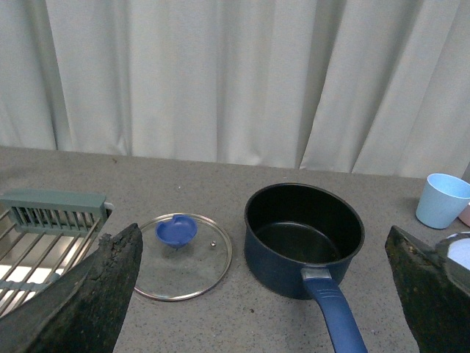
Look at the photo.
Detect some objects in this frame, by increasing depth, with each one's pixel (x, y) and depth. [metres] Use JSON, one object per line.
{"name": "glass pot lid", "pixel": [167, 273], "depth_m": 0.433}
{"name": "dark blue saucepan", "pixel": [301, 240], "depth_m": 0.495}
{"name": "light blue cup", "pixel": [443, 197], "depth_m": 0.513}
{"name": "pink cup", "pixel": [465, 215], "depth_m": 0.551}
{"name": "dish drying rack", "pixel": [44, 234], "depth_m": 0.576}

